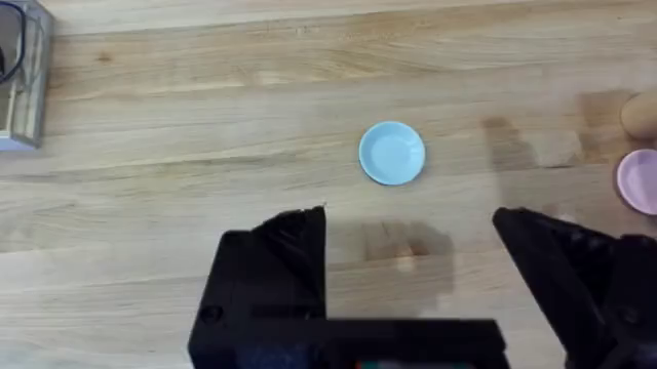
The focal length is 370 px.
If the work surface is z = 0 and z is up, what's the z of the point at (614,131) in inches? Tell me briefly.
The point at (614,131) is 0.0 inches above the work surface.
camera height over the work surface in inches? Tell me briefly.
The camera is 17.5 inches above the work surface.
